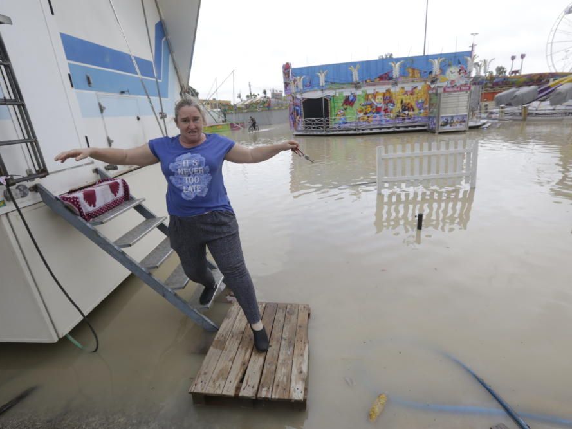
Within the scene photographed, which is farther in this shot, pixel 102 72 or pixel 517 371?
pixel 102 72

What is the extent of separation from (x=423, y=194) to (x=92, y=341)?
21.0ft

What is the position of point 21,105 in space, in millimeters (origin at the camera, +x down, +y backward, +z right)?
(-864, -2413, -2098)

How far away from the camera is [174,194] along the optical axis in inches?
87.8

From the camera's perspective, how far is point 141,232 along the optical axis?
10.3 feet

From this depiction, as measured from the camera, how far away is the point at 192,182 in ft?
7.15

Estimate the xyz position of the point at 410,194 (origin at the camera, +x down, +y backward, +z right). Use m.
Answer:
(-0.45, -6.75, 2.75)

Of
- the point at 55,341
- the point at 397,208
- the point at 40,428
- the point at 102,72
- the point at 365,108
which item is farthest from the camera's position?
the point at 365,108

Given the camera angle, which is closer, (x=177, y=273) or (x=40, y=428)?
(x=40, y=428)

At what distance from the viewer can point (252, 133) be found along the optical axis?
29.0 metres

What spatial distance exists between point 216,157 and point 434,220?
449cm

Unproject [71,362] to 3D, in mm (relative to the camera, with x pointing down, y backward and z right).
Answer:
(1336, -2750, -1943)

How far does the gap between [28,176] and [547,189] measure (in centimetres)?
868

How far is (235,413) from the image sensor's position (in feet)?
7.14

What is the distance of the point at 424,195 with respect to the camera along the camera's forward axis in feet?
21.7

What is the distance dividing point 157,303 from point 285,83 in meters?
21.5

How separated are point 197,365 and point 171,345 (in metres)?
0.43

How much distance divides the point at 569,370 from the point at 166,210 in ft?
17.0

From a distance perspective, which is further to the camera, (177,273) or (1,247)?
(177,273)

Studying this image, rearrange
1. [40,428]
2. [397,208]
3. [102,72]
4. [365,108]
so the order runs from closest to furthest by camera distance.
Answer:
[40,428] < [102,72] < [397,208] < [365,108]

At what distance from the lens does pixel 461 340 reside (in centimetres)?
269

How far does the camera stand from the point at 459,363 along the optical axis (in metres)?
2.46

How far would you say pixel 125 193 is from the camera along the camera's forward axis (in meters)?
3.43
